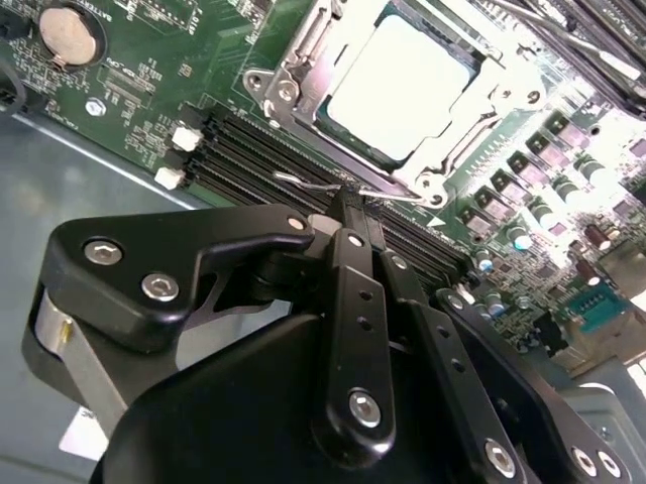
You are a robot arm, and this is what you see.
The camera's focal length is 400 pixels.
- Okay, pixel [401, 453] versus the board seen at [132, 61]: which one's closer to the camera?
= pixel [401, 453]
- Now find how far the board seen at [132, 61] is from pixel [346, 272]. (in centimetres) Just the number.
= 12.7
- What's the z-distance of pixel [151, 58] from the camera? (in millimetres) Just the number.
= 155
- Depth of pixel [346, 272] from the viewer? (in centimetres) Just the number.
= 9.7
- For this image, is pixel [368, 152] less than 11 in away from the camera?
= Yes.
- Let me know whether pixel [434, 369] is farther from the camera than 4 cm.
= Yes.
